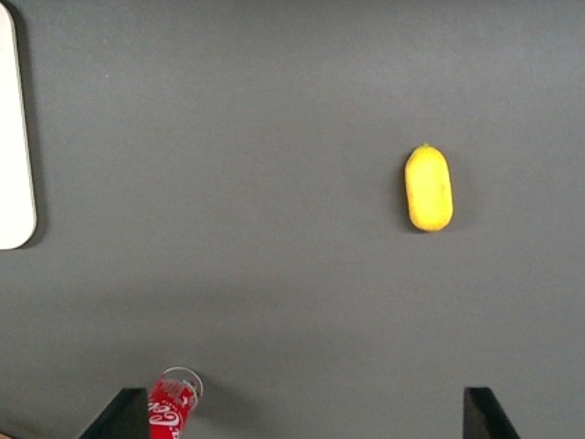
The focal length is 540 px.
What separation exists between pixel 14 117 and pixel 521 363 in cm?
62.0

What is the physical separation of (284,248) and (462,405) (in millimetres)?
274

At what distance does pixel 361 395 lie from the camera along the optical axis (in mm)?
611

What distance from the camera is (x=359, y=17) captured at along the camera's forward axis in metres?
0.545

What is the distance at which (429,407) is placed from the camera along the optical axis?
608mm

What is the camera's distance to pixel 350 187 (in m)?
0.574

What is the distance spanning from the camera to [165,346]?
0.619 metres

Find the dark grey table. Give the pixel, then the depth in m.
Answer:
(300,61), 0.556 m

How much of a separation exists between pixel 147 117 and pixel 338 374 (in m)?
0.354

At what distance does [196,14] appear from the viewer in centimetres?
55.7

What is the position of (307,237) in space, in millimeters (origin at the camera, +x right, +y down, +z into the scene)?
(17, 20, 586)

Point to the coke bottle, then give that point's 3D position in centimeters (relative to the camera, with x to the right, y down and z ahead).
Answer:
[171,420], at (-11.9, 19.9, 53.8)

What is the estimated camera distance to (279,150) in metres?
0.573

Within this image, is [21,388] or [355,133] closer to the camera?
[355,133]

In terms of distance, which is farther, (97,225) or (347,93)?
(97,225)

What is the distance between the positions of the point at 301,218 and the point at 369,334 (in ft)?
0.501

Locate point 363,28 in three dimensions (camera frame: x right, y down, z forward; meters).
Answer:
(0.074, -0.198, 0.546)

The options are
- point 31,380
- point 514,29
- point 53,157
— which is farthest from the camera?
point 31,380

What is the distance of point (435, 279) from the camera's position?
583 mm

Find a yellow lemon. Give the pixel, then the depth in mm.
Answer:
(427,190), 518 mm
